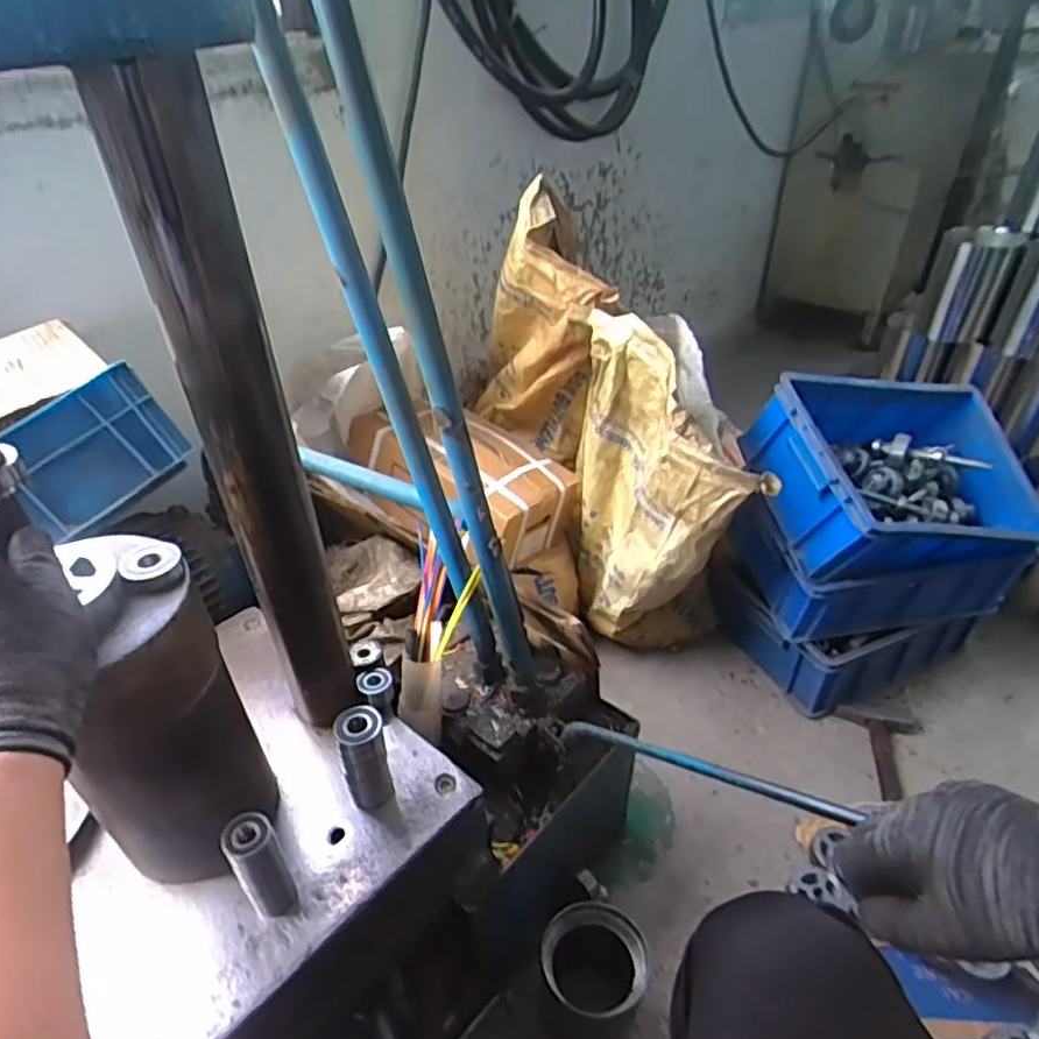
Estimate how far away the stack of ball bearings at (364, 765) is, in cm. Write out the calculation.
Edge pixels: (355, 706), (373, 813)
Actual span ≈ 9.5 cm
Apparent span = √((373 − 355)² + (813 − 706)²) = 109 px
Focal length ≈ 700 px
Depth = focal length × actual span ÷ apparent span = 700 × 9.5 ÷ 109 = 61.0 cm
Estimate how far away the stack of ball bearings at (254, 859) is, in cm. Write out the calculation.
Edge pixels: (238, 815), (283, 917)
Actual span ≈ 8.5 cm
Apparent span = √((283 − 238)² + (917 − 815)²) = 111 px
Depth = focal length × actual span ÷ apparent span = 700 × 8.5 ÷ 111 = 53.6 cm
